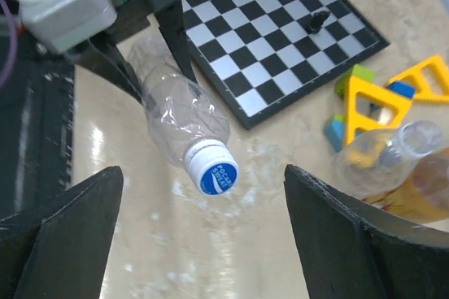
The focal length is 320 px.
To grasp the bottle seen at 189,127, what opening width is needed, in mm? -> around 57 mm
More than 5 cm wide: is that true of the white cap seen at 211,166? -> no
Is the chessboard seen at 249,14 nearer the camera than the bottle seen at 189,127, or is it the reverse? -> the bottle
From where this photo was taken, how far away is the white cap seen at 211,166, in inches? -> around 7.6 in
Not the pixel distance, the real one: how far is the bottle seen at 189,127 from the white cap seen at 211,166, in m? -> around 0.040 m
